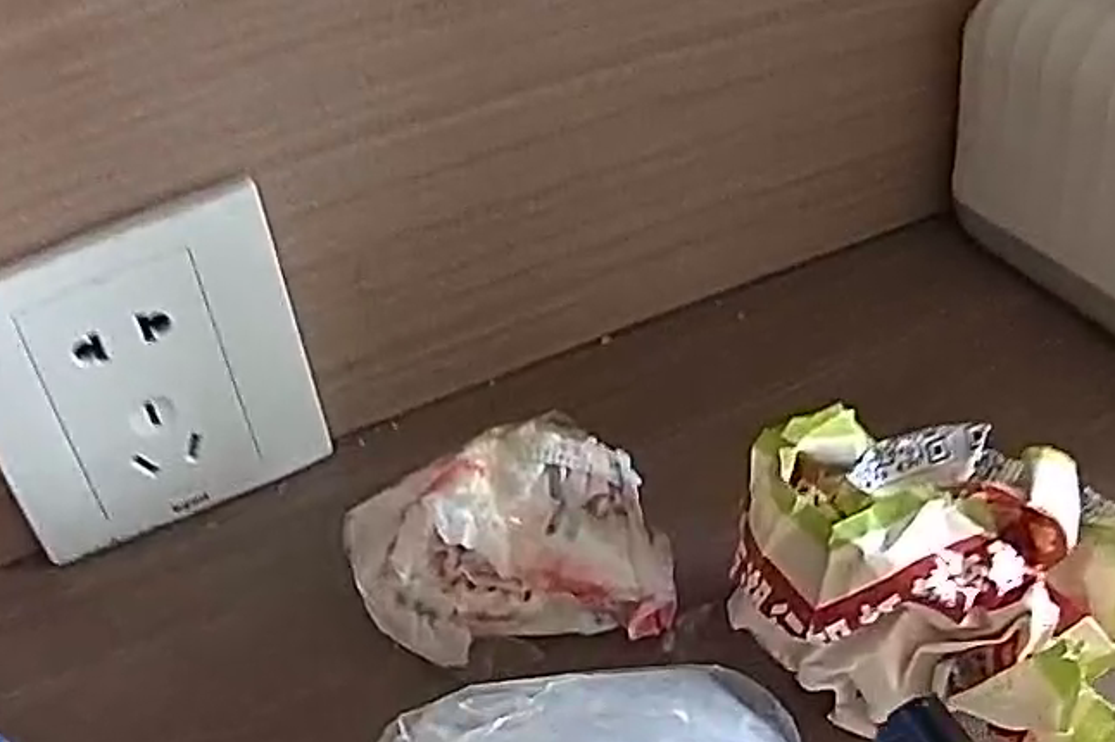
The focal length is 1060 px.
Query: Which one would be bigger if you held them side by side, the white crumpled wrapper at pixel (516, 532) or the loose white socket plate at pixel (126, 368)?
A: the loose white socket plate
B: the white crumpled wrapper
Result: A
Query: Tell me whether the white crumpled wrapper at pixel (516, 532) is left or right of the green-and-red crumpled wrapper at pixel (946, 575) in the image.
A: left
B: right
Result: A
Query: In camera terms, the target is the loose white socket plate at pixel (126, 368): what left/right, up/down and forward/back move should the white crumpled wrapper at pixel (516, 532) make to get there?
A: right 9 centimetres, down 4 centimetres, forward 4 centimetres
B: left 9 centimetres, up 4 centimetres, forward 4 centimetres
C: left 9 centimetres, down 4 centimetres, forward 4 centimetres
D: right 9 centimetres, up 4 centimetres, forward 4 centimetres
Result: B
